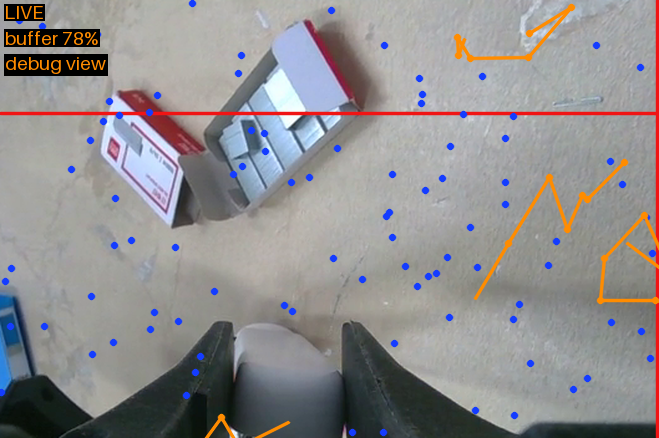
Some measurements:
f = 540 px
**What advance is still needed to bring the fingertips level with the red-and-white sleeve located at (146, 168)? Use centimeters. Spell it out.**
twelve centimetres

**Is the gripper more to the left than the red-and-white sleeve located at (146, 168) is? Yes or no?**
no

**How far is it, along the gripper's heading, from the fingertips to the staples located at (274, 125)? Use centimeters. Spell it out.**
ten centimetres

